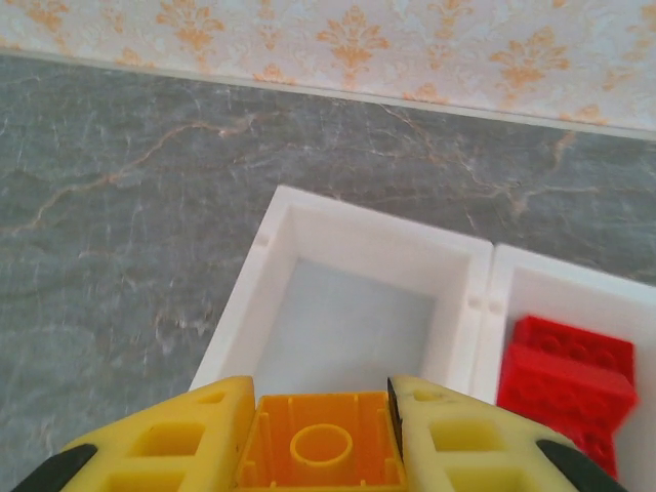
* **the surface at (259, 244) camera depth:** 21 cm
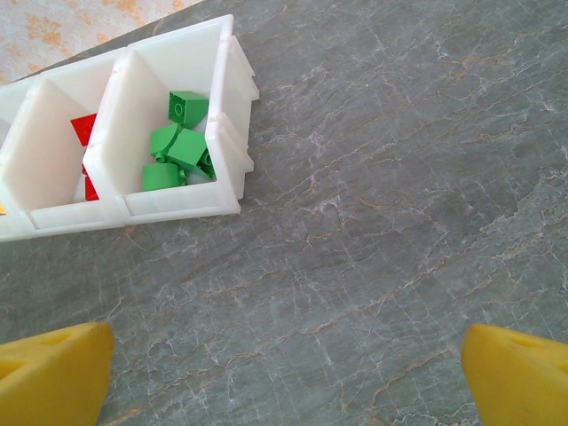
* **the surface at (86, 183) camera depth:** 36 cm
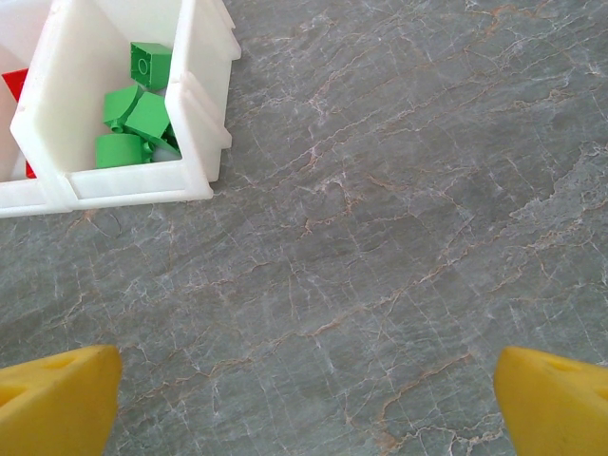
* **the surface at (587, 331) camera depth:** 20 cm
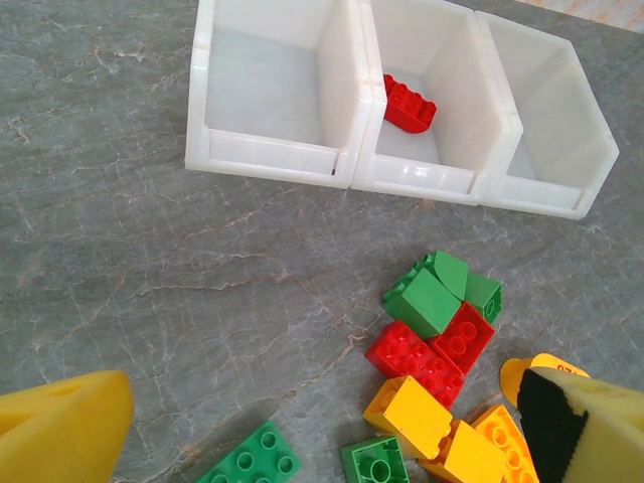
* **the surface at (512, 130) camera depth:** 31 cm
